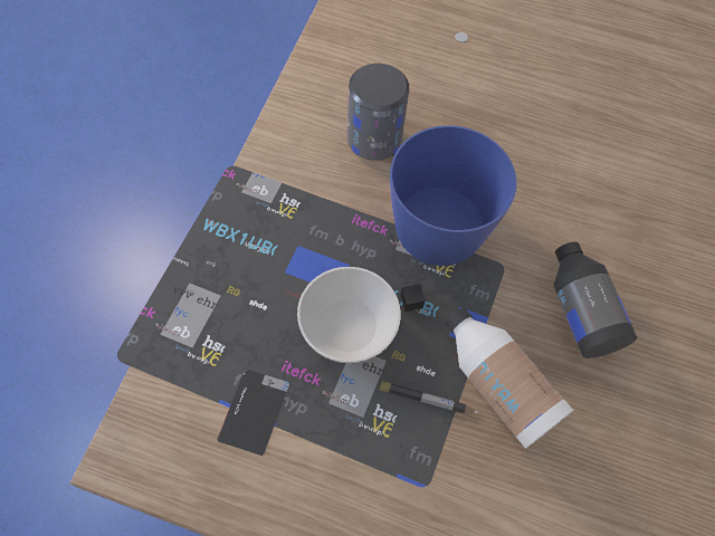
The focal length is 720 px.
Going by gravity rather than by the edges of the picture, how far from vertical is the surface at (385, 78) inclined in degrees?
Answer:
90
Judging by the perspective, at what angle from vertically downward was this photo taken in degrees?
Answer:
27
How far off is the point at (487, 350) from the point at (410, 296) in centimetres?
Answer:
11.8
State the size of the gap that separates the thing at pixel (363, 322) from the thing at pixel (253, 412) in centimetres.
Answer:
5.0
